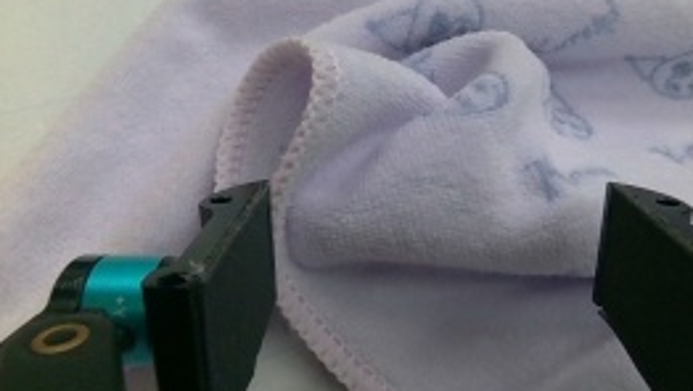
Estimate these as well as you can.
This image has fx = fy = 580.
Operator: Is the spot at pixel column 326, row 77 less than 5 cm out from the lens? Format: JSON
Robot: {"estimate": false}
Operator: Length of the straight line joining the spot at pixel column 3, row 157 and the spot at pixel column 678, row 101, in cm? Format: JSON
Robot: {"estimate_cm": 16.5}
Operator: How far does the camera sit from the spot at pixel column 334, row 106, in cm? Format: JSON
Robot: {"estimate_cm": 9.9}
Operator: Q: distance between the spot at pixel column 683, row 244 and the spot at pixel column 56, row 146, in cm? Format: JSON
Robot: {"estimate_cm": 11.0}
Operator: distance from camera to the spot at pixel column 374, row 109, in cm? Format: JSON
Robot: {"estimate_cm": 10.3}
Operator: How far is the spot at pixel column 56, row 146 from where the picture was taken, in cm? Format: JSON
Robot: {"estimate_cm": 11.5}
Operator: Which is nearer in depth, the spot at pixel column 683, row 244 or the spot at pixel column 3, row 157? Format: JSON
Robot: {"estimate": "spot at pixel column 683, row 244"}
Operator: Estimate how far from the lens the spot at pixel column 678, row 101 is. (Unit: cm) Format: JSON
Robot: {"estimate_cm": 14.1}
